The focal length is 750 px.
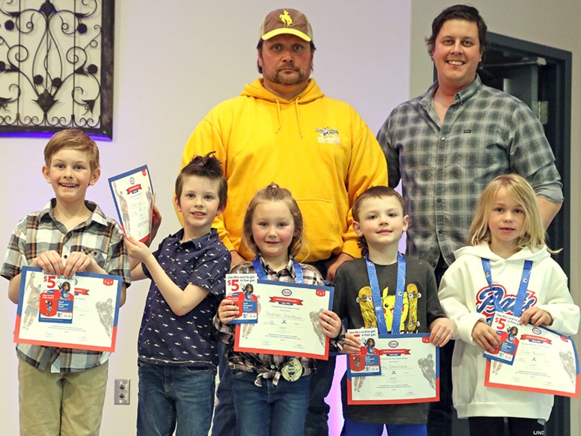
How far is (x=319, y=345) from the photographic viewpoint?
8.29 ft

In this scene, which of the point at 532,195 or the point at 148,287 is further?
the point at 148,287

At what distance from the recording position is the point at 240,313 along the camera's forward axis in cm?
250

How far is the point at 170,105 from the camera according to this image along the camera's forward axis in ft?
12.4

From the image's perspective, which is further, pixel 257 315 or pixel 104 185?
pixel 104 185

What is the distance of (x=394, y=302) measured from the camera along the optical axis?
265 centimetres

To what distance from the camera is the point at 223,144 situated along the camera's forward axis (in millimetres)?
3011

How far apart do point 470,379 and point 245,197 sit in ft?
3.59

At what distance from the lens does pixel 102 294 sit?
8.22 feet

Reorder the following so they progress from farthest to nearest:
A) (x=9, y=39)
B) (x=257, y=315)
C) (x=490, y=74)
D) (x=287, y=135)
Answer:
1. (x=490, y=74)
2. (x=9, y=39)
3. (x=287, y=135)
4. (x=257, y=315)

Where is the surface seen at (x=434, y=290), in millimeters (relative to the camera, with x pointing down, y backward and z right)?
(263, -2725, 521)

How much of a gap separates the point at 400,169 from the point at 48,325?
1.61 metres

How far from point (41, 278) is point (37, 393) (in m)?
0.40

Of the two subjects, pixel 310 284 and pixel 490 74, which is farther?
pixel 490 74

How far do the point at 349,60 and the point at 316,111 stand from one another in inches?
40.9

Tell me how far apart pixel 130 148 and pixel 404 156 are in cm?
138

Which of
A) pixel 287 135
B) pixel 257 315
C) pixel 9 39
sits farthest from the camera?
pixel 9 39

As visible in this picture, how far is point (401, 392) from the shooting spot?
2609 millimetres

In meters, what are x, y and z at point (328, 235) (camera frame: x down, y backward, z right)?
(0.07, -2.94, 0.15)

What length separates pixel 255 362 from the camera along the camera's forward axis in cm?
256

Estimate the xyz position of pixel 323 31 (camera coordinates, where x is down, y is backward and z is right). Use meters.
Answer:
(-0.99, -3.99, 0.18)

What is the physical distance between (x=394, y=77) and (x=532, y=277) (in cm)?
167

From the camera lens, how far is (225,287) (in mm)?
2577
